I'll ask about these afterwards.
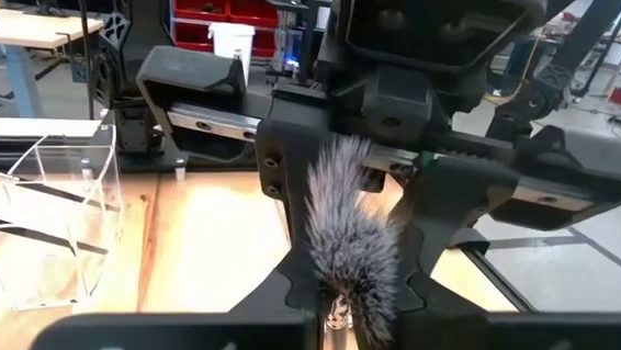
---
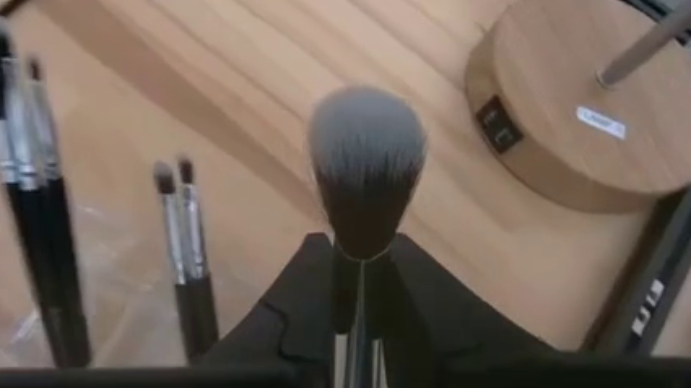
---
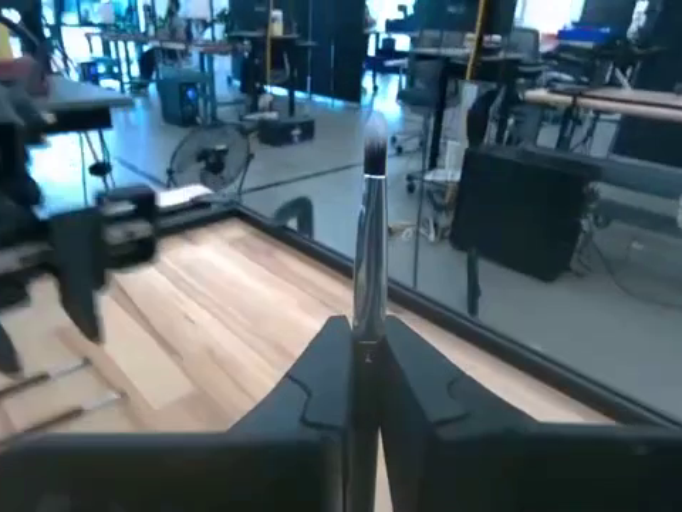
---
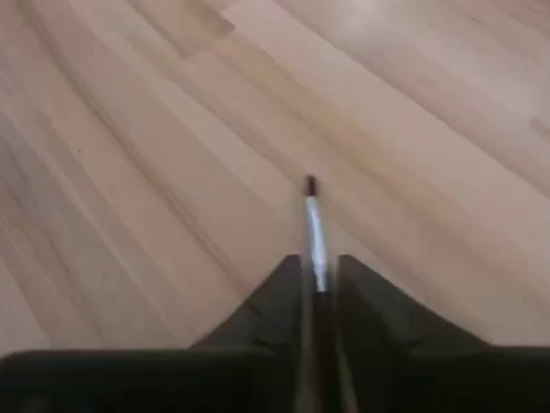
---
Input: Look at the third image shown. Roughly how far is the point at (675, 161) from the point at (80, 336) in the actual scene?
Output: The distance is about 315.9 cm.
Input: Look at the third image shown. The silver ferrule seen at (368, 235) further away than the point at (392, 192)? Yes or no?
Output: no
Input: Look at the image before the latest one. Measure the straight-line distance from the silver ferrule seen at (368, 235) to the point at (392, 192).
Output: Around 337.2 cm, point to point.
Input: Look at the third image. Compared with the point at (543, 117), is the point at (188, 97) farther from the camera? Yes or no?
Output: yes
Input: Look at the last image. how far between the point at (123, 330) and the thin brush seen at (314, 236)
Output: It comes to 4.3 cm.
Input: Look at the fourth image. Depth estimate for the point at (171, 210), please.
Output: I'd say 8.2 cm.
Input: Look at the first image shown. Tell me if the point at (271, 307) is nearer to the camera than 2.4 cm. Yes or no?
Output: no
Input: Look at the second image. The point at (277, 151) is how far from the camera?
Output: Roughly 27.7 cm.
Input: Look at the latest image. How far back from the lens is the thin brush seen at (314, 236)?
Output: Looks like 8.1 cm.
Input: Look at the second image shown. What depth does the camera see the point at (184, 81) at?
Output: The point at (184, 81) sits about 27.8 cm away.
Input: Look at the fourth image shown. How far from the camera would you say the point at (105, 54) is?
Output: 9.7 cm from the camera.
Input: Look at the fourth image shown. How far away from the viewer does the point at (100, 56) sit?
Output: About 9.7 cm from the camera.
